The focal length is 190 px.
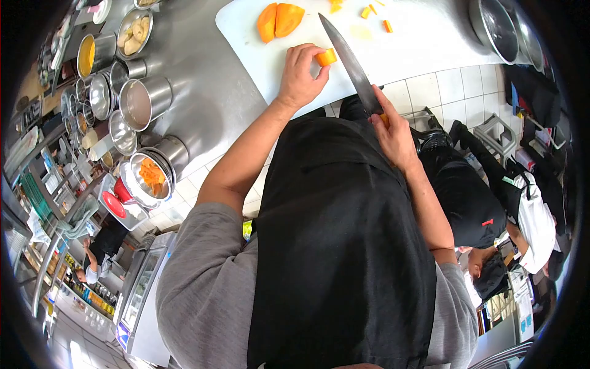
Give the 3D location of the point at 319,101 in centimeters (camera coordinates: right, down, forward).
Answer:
(6.8, -20.3, 40.6)

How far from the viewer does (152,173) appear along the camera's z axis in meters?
0.445

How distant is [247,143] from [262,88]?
15.4cm

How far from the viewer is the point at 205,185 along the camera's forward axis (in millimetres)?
337

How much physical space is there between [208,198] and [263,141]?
0.503 ft

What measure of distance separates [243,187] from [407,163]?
12.99 inches

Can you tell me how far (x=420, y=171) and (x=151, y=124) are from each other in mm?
755

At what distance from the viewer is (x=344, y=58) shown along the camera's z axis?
29.6 centimetres

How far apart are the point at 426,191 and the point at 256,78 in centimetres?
44.7

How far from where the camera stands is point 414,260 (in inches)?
7.53

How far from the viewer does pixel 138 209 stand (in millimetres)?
1013

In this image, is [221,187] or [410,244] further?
[221,187]

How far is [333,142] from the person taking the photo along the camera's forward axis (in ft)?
1.450

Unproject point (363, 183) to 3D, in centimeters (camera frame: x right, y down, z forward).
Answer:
(11.3, -0.8, 27.8)

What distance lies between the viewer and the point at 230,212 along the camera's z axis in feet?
0.942

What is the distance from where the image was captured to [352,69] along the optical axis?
299 millimetres

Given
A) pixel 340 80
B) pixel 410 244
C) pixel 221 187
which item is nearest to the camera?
pixel 410 244

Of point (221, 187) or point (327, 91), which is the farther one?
point (327, 91)

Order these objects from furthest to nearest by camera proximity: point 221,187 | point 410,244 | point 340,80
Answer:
point 340,80, point 221,187, point 410,244

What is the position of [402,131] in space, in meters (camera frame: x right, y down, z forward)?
(0.208, -0.106, 0.296)

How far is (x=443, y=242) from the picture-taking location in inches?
11.39

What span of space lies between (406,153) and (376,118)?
94 millimetres
